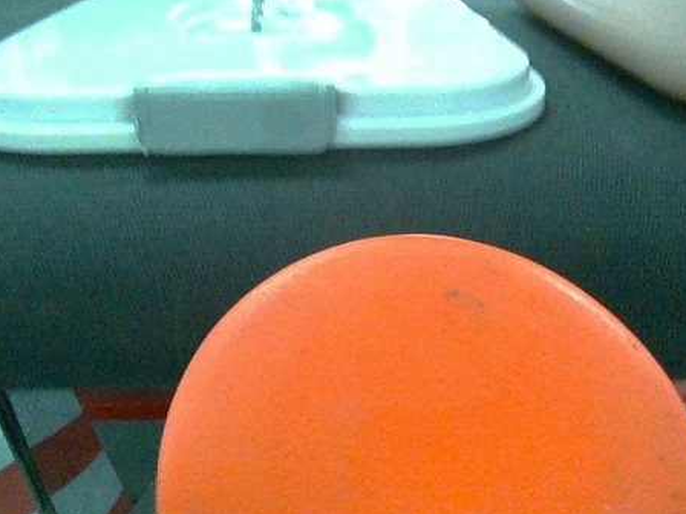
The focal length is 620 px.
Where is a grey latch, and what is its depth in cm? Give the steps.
Pixel: (209, 115)
Edge pixels: (133, 116), (337, 116)
Apparent size = 337 - 133 = 204 px
Actual size: about 6.4 cm
Depth = focal length * actual size / apparent size = 620 * 6.4 / 204 = 19.5 cm
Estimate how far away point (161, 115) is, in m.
0.193
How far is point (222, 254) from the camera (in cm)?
17.8
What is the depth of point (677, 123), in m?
0.222
